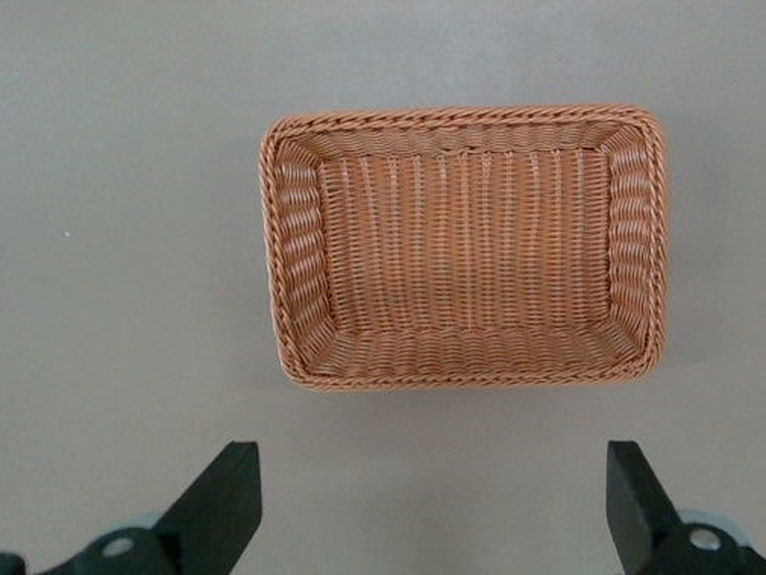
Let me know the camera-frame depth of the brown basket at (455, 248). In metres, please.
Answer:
Depth: 0.565m.
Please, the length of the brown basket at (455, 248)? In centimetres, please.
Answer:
It measures roughly 33.9cm.
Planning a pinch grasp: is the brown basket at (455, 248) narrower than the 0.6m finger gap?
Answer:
Yes
